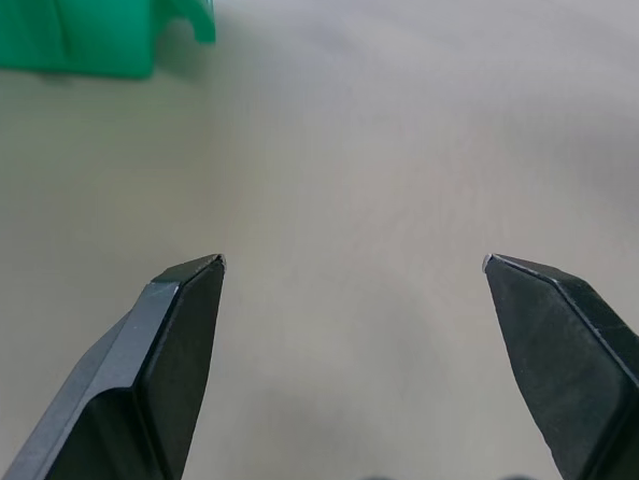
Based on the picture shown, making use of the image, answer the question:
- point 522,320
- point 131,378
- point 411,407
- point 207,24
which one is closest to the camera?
point 131,378

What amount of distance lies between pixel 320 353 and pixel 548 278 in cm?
6.9

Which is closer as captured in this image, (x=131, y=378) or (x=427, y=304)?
(x=131, y=378)

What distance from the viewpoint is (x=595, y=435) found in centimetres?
6.4

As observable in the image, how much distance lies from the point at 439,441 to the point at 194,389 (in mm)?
72

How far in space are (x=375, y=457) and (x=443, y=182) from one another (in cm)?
12.6

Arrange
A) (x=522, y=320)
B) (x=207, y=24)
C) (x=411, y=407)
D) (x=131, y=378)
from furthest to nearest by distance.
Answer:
(x=207, y=24)
(x=411, y=407)
(x=522, y=320)
(x=131, y=378)

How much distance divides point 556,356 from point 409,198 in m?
0.12

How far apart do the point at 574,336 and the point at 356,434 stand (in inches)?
2.53

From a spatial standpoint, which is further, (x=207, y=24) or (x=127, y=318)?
(x=207, y=24)

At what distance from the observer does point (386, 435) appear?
0.11 m

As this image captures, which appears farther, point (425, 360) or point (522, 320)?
point (425, 360)

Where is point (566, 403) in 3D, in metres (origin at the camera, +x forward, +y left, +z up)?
(0.070, -0.041, -0.027)

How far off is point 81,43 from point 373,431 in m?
0.17

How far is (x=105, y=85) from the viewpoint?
0.624 feet

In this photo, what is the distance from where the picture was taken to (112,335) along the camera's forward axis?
2.60 inches

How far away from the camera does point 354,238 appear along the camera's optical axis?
0.16 meters

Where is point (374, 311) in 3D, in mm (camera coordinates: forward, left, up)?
(142, -18, -24)

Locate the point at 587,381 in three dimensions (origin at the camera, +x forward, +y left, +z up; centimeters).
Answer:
(6.6, -4.2, -2.2)

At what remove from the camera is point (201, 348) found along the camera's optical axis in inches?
3.22

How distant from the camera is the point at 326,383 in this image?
4.71 inches

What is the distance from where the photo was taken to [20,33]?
156 millimetres

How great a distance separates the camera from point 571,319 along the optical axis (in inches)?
2.80
